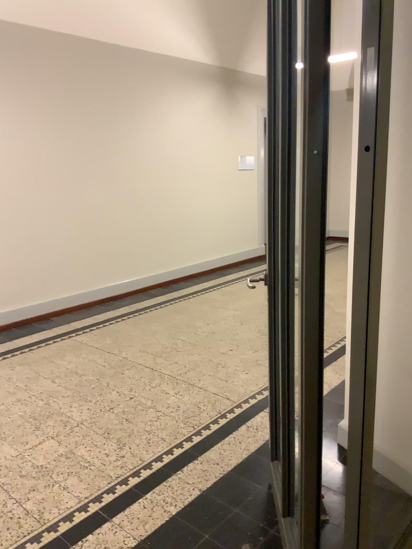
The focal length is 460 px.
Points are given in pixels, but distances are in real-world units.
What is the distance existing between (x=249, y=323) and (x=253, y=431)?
196cm

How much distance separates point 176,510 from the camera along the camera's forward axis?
6.79 feet

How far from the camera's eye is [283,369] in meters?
2.11

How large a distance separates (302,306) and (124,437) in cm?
183

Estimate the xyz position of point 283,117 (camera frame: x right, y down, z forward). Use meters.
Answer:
(0.30, -0.57, 1.73)

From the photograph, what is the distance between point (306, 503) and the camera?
4.48 ft

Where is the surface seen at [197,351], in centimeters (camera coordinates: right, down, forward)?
(-7, 72, 395)

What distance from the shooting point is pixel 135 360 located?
3.80 meters

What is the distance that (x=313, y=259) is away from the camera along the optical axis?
124 cm

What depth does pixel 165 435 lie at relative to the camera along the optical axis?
270 centimetres

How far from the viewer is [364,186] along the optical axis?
1122mm

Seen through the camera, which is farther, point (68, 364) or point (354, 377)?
point (68, 364)

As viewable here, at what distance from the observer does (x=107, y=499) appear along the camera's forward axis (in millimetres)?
2176

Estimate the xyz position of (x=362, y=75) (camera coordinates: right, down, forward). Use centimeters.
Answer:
(38, -47, 110)

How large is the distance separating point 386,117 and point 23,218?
4.29m

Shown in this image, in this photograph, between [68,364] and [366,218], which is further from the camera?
[68,364]

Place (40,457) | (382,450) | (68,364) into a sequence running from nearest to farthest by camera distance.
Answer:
(382,450), (40,457), (68,364)

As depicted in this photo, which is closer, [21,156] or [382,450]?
[382,450]

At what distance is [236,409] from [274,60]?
2.16 m

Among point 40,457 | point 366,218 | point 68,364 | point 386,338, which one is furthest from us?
point 68,364

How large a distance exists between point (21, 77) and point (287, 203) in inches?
154

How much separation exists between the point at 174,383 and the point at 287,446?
4.74ft

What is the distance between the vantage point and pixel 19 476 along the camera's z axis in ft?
7.73
